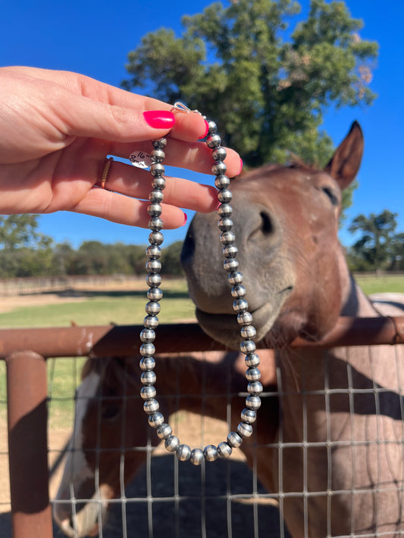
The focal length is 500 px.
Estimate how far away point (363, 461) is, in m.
0.397
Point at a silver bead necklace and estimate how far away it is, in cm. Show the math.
Position in the image: (158, 296)
Edge pixels: (185, 106), (203, 460)
Size in the image = √((203 − 185)² + (460 − 106)²) = 354 px
Actual size ≈ 19.5 cm
Depth = focal length × actual size ÷ size in the image = 500 × 19.5 ÷ 354 = 27.5 cm
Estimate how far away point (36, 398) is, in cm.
32.9
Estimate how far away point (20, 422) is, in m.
0.326
